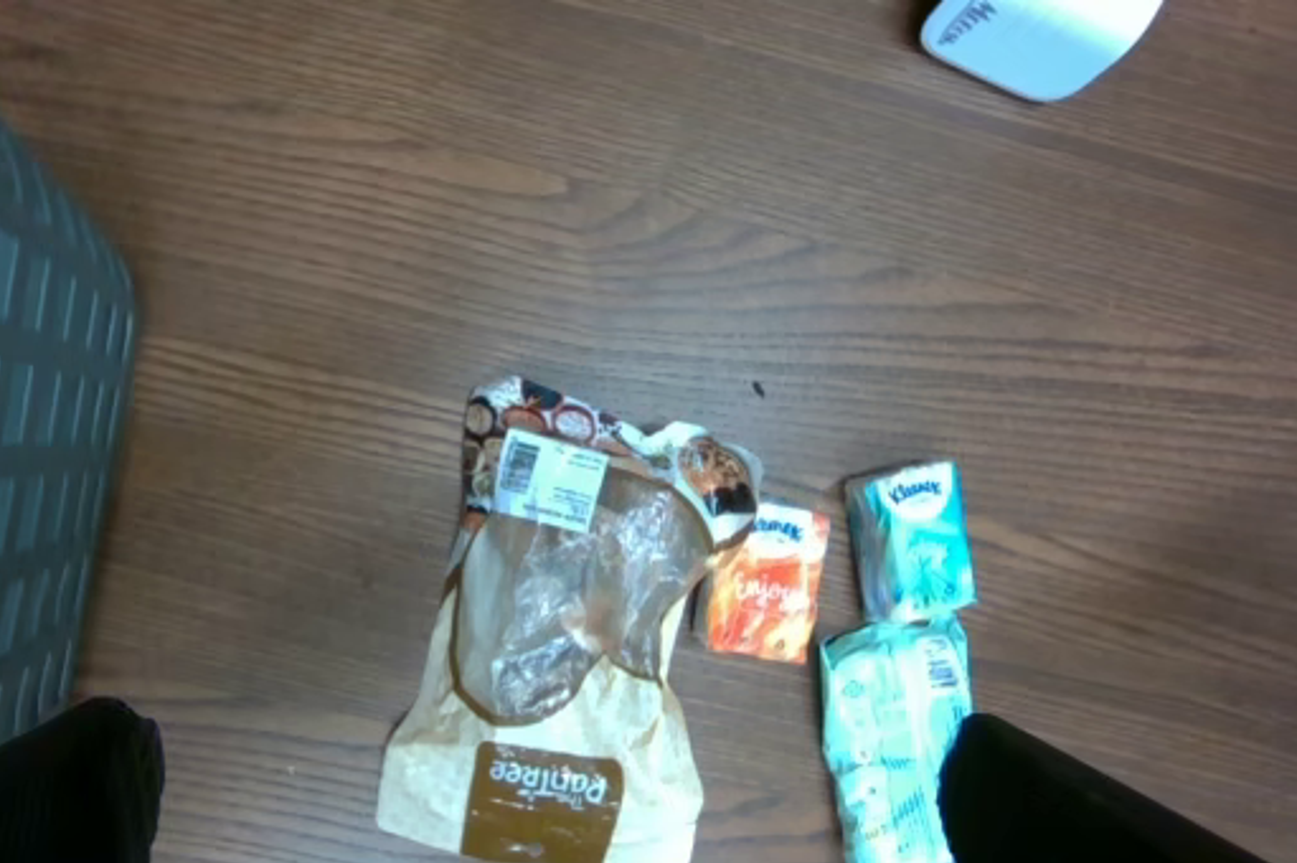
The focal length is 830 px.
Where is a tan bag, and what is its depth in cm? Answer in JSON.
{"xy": [536, 762], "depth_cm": 37.5}
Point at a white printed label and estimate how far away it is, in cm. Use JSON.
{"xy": [549, 478], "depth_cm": 37.7}
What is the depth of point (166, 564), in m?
0.40
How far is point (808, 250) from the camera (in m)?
0.43
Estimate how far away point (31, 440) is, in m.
0.29
